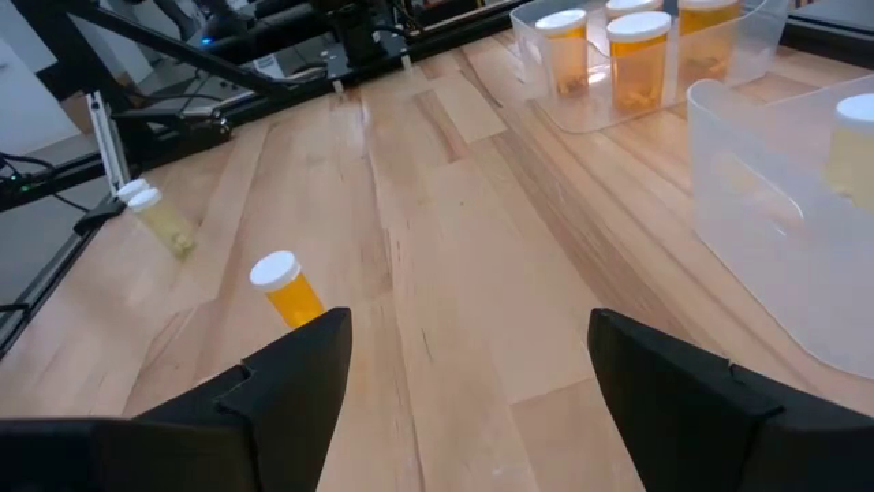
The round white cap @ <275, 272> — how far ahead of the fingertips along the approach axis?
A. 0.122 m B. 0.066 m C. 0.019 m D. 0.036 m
A
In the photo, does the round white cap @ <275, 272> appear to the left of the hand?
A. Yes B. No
A
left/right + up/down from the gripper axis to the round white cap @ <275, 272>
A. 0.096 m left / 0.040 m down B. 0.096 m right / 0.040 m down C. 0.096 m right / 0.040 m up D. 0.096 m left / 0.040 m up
A
